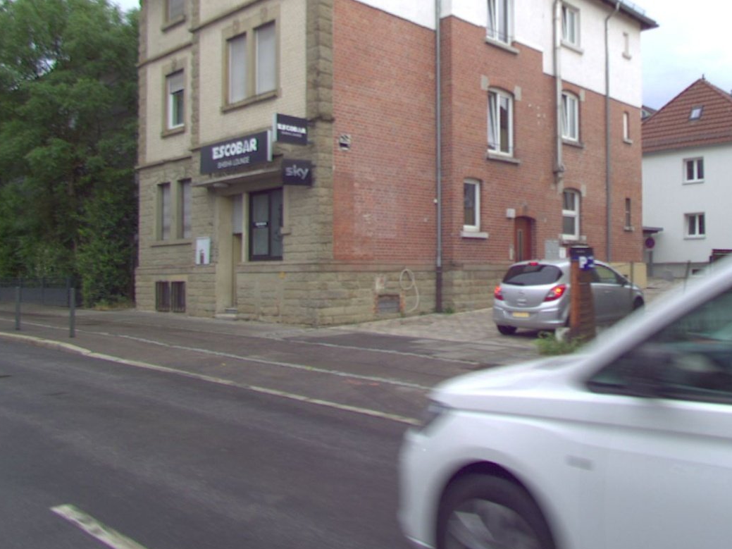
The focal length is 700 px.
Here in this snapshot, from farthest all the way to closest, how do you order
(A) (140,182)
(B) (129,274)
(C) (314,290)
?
(B) (129,274)
(A) (140,182)
(C) (314,290)

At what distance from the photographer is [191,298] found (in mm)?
19952

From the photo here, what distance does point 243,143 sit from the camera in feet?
57.1

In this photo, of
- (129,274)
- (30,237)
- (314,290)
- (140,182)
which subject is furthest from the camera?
(30,237)

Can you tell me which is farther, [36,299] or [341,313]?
[36,299]

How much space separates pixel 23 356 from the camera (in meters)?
12.6

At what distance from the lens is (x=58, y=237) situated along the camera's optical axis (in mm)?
28483

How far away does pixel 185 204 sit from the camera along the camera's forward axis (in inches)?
862

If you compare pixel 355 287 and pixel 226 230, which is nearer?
pixel 355 287

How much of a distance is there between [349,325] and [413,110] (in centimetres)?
563

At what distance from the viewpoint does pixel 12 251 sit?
32535 mm

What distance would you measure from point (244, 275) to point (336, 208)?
3.25 metres

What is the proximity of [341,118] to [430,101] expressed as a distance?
10.2 ft

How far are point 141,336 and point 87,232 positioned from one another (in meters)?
11.3

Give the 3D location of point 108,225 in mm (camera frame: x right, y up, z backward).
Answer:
(-8454, 1619, -24763)

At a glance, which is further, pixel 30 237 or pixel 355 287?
pixel 30 237

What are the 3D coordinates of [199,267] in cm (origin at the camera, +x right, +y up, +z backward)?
(-435, 20, -1955)

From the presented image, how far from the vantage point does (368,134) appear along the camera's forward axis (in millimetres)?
16796

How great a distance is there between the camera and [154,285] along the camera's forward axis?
22.8 m

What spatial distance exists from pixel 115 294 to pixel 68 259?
10.2ft

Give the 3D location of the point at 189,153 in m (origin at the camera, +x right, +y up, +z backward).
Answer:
(-5.05, 3.43, -21.20)

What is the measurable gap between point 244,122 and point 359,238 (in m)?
4.36

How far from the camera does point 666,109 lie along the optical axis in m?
36.3
